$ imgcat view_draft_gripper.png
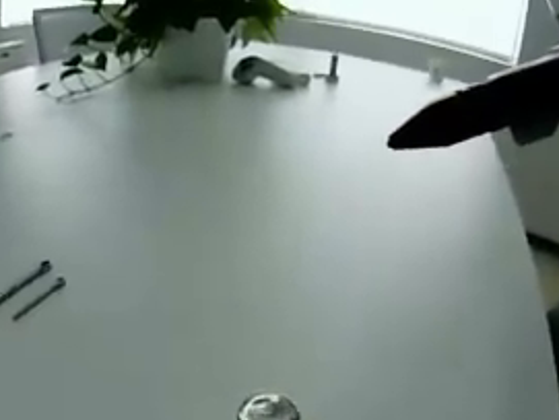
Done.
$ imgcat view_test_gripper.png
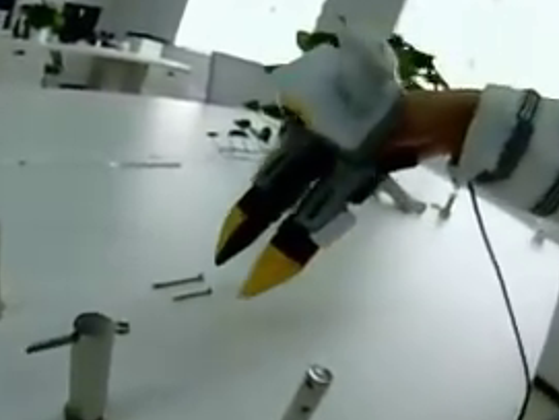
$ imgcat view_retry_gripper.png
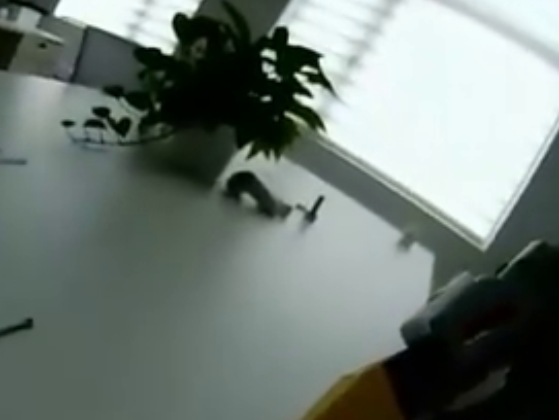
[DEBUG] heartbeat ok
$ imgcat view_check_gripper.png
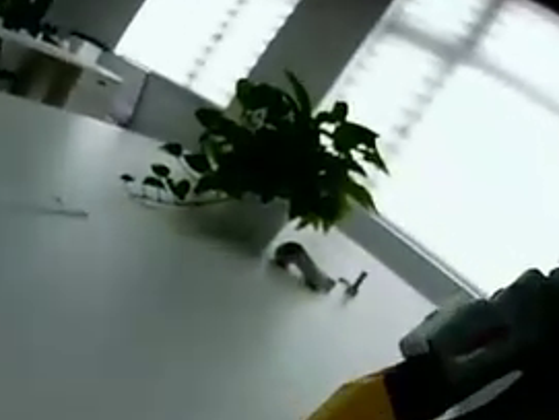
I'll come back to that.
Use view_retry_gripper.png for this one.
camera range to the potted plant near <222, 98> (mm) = 828
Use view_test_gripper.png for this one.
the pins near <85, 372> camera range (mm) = 175
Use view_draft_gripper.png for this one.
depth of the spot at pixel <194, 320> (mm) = 201
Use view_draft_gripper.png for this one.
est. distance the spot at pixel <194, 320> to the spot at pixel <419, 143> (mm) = 147
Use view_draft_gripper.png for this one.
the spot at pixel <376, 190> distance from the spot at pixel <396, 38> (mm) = 2045
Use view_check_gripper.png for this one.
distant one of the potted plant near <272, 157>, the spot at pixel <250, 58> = spot at pixel <250, 58>
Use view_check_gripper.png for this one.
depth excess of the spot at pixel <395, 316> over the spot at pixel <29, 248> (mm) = 749
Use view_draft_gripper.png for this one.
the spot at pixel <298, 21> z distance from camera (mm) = 2313
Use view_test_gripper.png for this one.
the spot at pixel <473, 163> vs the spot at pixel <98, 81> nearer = spot at pixel <473, 163>
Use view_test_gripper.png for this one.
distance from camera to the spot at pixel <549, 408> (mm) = 1825
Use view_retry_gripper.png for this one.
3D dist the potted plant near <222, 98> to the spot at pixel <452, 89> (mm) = 1900
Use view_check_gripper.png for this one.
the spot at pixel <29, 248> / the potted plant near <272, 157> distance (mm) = 557
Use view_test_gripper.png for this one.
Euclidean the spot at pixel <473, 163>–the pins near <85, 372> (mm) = 283
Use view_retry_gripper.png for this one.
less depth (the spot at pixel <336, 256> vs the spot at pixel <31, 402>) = spot at pixel <31, 402>
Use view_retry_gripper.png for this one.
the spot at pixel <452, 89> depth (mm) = 2302
